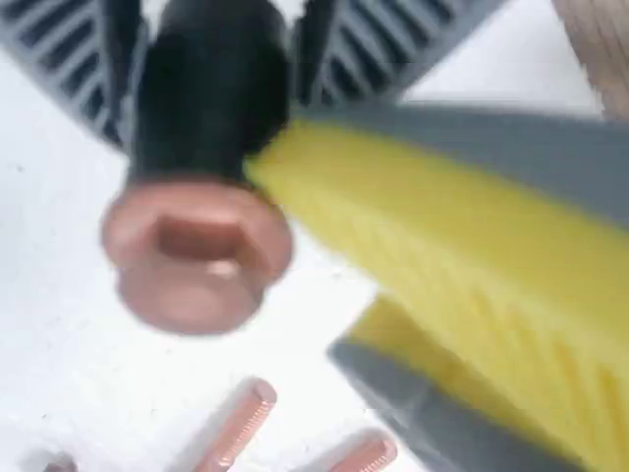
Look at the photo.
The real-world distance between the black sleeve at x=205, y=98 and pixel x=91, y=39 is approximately 2.9 cm.
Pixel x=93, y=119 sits 12.2 cm from the camera.
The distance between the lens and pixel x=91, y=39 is 10.5 cm.
